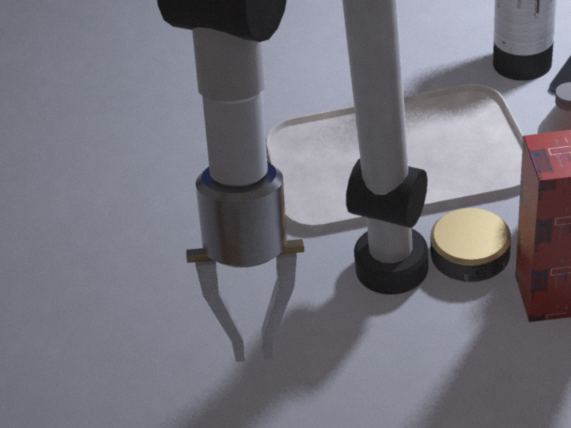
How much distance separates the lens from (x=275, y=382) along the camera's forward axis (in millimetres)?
1040

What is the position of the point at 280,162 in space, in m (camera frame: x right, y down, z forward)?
(-0.007, -0.062, 1.276)

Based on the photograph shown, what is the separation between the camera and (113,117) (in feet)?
4.55

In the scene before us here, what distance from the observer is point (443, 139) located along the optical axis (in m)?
1.27

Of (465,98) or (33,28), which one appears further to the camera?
(33,28)

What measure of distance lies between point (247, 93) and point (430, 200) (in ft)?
1.79

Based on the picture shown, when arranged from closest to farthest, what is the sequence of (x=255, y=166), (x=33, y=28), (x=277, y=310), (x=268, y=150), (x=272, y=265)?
(x=255, y=166) < (x=277, y=310) < (x=272, y=265) < (x=268, y=150) < (x=33, y=28)

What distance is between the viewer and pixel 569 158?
3.086ft

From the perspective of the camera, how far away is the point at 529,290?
3.379 feet

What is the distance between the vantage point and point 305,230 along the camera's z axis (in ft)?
3.90

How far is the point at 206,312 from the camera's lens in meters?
1.12

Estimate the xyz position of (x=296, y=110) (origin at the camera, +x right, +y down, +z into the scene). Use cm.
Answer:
(1.4, -13.5, 135.3)

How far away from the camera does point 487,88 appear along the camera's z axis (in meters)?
1.32

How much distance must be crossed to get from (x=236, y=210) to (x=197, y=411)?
0.36 meters

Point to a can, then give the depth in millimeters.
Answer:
[470,245], 1097 millimeters

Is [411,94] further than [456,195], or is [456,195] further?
[411,94]

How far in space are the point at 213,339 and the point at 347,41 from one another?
358mm

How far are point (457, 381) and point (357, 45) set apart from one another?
1.138ft
